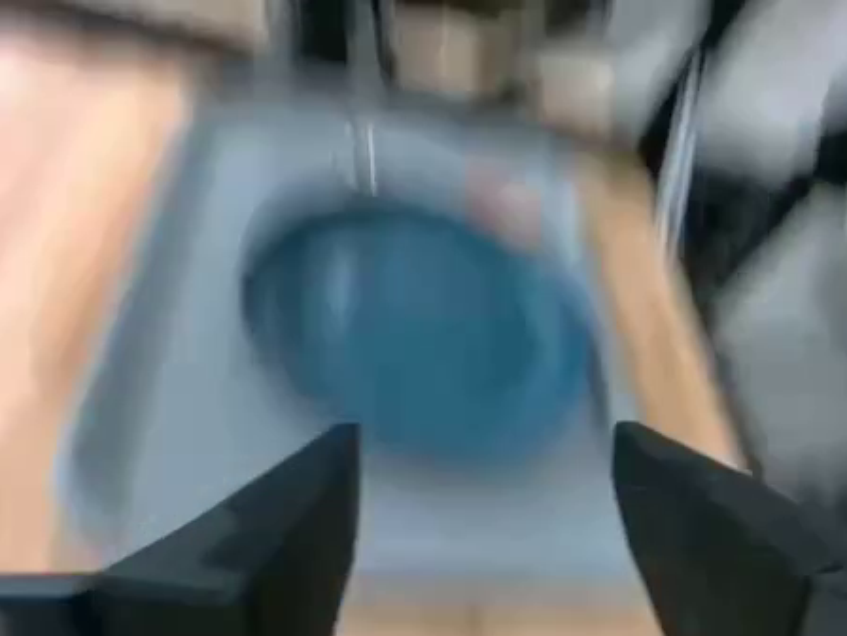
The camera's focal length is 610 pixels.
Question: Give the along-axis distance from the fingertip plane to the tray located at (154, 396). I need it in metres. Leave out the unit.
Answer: 0.248

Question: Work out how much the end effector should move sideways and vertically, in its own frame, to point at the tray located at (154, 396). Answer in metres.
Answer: left by 0.189; down by 0.104

